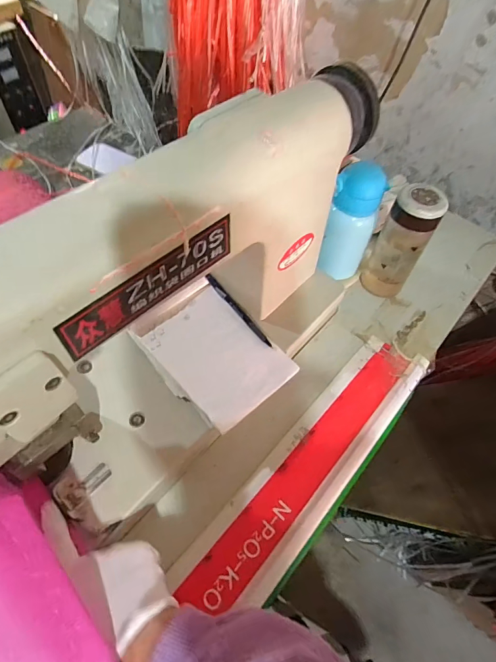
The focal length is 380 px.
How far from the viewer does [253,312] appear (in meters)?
0.514

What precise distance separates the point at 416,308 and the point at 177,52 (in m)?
0.696

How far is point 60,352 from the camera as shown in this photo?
26.7 cm

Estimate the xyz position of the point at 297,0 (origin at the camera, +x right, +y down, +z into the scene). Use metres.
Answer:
(0.093, -0.626, 0.722)

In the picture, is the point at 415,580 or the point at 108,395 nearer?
the point at 108,395

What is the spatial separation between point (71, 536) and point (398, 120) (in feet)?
2.999

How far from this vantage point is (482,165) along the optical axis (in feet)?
2.473

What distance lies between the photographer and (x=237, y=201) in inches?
12.48

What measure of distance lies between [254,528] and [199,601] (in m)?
0.086

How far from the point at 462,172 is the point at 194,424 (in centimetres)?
75.2

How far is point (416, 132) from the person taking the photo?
794 mm

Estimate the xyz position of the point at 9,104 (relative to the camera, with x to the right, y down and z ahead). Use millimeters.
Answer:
(-808, -766, 1293)

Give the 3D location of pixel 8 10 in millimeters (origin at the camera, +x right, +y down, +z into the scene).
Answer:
(-741, -992, 1182)

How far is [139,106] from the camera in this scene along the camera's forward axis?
3.981 feet

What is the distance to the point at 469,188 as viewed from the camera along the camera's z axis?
2.621 ft

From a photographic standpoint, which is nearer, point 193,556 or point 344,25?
point 193,556

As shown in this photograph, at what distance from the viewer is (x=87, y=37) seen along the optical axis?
1162 millimetres

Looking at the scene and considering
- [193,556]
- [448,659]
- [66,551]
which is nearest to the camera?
[66,551]

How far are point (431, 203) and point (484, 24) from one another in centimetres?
39.8

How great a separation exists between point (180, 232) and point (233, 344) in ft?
0.724

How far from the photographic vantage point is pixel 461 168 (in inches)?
30.84

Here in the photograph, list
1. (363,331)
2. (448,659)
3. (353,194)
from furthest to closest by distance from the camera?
1. (448,659)
2. (363,331)
3. (353,194)
